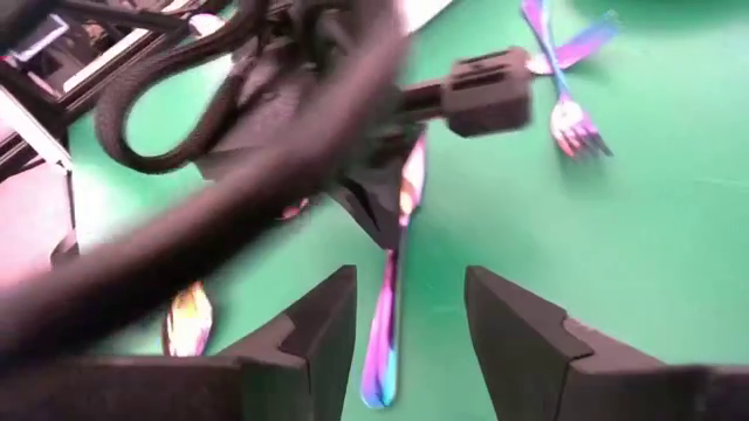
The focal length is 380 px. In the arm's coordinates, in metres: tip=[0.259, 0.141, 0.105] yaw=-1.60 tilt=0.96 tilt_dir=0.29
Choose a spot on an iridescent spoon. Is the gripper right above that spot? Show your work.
Iridescent spoon: at (380, 360)
Spot straight below the gripper: (486, 348)
Offset right in the image ≈ -0.060 m
Offset up in the image ≈ -0.004 m
Image right, in the arm's axes = (cos(yaw), sin(yaw)) = (cos(-1.60), sin(-1.60)) = (-0.029, -1.000)
Image up, in the arm's axes = (-sin(yaw), cos(yaw)) = (1.000, -0.029)
Move = offset right × image right + offset up × image up = -0.060 × (-0.029, -1.000) + (-0.004) × (1.000, -0.029) = (-0.002, 0.060) m
Target = tip + move = (0.259, 0.141) + (-0.002, 0.060) = (0.257, 0.201) m
Length of the move = √((-0.002)² + 0.060²) = 0.060 m
Lined up (within 0.02 m)? 0.060 ≥ 0.02, so no
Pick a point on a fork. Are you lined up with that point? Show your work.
Fork: at (576, 135)
Spot straight below the gripper: (486, 348)
Offset right in the image ≈ 0.074 m
Offset up in the image ≈ 0.126 m
Image right, in the arm's axes = (cos(yaw), sin(yaw)) = (cos(-1.60), sin(-1.60)) = (-0.029, -1.000)
Image up, in the arm's axes = (-sin(yaw), cos(yaw)) = (1.000, -0.029)
Move = offset right × image right + offset up × image up = 0.074 × (-0.029, -1.000) + 0.126 × (1.000, -0.029) = (0.124, -0.078) m
Target = tip + move = (0.259, 0.141) + (0.124, -0.078) = (0.383, 0.063) m
Length of the move = √(0.124² + (-0.078)²) = 0.146 m
Lined up (within 0.02 m)? 0.146 ≥ 0.02, so no
